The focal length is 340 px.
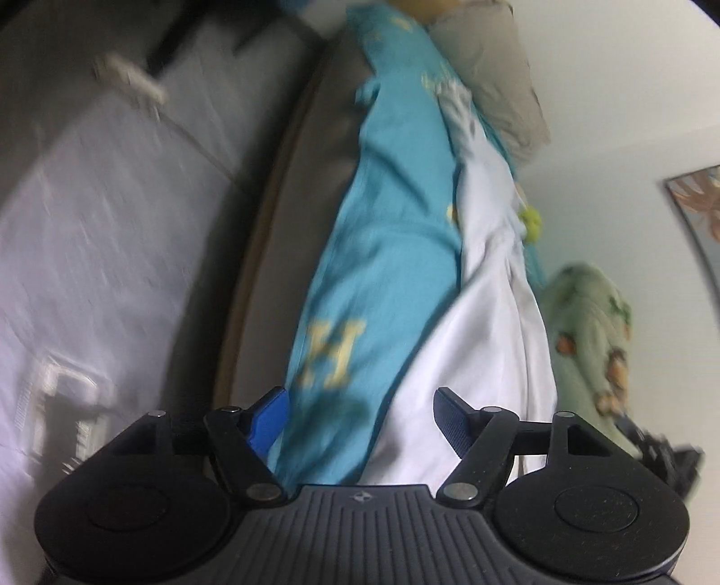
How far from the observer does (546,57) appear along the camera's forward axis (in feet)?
2.865

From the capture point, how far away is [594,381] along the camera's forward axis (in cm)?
53.8

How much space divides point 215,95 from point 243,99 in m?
0.077

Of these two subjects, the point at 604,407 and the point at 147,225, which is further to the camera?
the point at 604,407

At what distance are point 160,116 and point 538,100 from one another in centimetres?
137.5

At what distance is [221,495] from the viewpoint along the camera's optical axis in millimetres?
55

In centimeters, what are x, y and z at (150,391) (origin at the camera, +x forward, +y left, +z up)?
(39.8, 30.3, -11.1)

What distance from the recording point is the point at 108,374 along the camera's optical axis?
360mm

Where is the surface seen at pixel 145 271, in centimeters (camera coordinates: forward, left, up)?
(43.4, 33.3, 6.5)

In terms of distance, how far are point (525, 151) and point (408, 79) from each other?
0.931 metres

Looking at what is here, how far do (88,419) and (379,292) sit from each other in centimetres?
41.6

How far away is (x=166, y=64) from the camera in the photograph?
0.490 m

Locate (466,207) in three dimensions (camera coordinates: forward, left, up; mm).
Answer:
(347, -115, 118)

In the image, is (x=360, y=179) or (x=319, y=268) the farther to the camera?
(x=360, y=179)

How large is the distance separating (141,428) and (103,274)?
44.7cm

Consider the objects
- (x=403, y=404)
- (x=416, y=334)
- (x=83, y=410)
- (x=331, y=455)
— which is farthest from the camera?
(x=83, y=410)

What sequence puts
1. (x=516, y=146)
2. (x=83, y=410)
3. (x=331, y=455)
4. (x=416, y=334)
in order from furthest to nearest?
(x=516, y=146)
(x=83, y=410)
(x=416, y=334)
(x=331, y=455)

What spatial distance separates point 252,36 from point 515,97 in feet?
2.987

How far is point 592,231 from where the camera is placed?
116.4 centimetres

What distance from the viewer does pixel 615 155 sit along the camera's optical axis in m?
1.151

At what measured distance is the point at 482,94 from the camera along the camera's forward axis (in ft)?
2.989

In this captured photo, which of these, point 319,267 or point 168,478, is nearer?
point 168,478

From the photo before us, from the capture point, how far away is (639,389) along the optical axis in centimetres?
86.0
